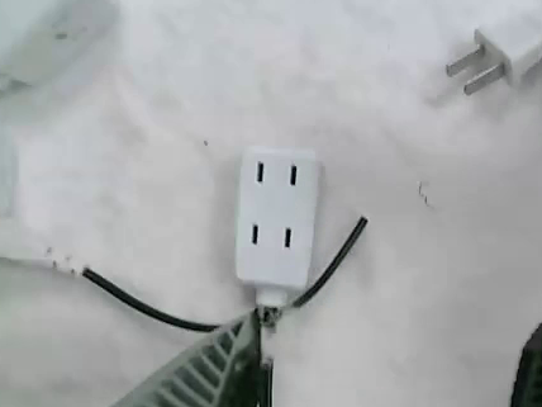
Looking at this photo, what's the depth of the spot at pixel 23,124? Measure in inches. 9.5 inches.
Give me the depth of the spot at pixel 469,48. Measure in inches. 8.4 inches.
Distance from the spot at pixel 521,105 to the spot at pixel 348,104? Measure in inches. 2.5 inches.
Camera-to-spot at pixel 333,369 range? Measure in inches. 8.6 inches.
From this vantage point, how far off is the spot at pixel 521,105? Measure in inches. 8.3 inches.
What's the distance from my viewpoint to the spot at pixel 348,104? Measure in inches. 8.7 inches.
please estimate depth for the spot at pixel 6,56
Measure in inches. 8.4 inches.
